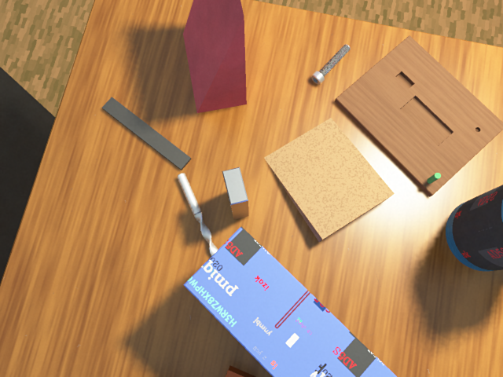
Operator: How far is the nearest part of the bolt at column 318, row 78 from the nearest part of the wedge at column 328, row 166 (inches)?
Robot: 1.4
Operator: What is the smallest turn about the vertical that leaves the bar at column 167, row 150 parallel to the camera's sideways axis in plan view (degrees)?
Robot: 38
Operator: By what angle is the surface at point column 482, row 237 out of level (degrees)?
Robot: 90
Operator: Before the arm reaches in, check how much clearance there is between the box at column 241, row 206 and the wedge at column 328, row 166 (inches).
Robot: 1.3
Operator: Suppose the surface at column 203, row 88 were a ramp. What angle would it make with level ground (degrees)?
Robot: 72
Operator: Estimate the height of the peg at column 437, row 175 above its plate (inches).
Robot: 0.8
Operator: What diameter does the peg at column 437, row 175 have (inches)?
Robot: 0.2
